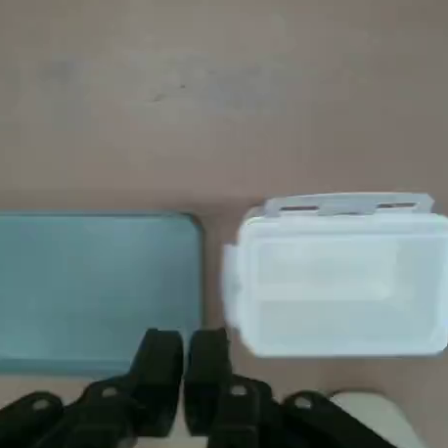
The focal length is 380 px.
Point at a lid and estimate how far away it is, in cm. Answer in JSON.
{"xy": [333, 274], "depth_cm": 50.8}
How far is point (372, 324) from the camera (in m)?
0.45
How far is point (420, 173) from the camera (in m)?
0.48
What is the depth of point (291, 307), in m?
0.49
